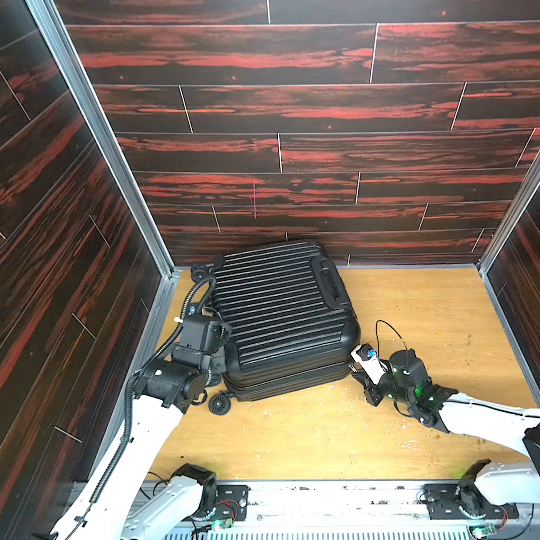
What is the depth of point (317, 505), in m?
0.769
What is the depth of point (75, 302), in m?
0.788
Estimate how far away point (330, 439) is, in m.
0.846
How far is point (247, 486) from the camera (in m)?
0.781
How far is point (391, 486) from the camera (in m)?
0.786
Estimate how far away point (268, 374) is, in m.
0.784
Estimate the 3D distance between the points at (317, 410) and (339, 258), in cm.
56.5
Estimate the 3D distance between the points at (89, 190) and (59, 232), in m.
0.167
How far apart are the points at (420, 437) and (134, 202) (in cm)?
106.2
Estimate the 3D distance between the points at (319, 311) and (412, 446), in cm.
41.5
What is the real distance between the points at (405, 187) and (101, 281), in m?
0.895
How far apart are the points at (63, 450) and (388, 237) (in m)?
1.072
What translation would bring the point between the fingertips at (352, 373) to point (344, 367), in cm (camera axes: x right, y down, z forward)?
-2.4, -2.0, -1.4
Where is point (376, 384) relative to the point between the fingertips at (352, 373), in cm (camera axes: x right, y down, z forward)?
4.4, 0.4, -10.0
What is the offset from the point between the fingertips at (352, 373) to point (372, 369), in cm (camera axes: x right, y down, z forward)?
3.2, -3.3, -10.8
